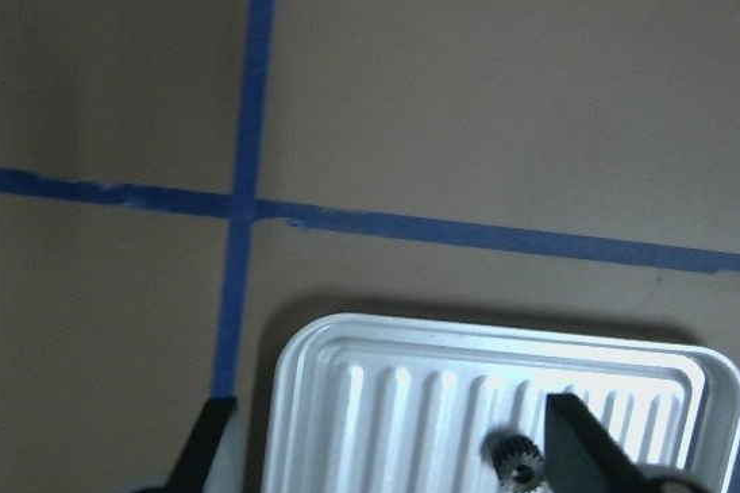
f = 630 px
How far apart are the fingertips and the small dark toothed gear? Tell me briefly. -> It's 13.4 centimetres.
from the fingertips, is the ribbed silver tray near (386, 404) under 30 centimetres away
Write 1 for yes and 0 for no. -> 1
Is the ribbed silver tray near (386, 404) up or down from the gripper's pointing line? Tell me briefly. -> You'd move down.
